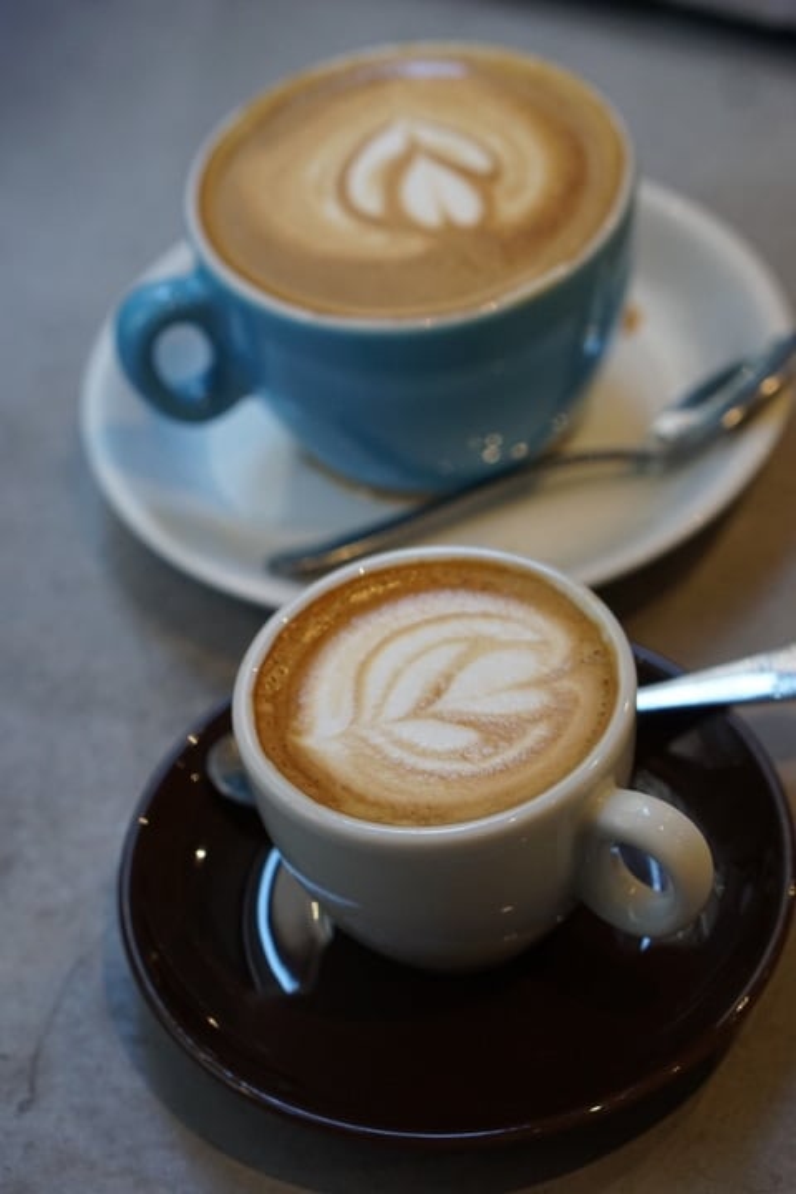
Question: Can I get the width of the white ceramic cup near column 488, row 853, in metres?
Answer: about 0.068 m

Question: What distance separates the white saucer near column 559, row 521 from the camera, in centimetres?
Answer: about 44.8 cm

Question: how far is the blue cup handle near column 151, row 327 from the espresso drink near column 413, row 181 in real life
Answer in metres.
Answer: about 0.066 m

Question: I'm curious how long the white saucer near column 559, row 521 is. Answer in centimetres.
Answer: about 16.1 cm

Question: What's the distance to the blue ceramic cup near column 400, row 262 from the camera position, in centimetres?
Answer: about 43.3 cm

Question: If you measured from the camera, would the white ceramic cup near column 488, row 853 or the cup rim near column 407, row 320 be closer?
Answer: the white ceramic cup

